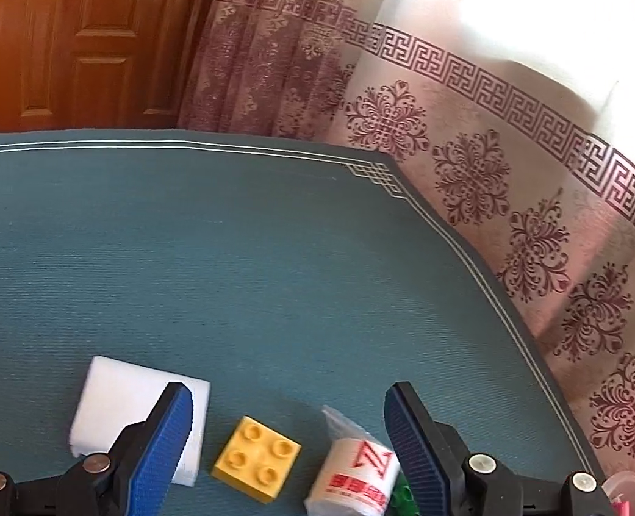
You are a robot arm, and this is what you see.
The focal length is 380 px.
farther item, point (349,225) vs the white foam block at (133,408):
point (349,225)
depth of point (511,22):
37.1 cm
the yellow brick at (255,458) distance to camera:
15.2 cm
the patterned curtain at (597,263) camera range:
29.6 cm
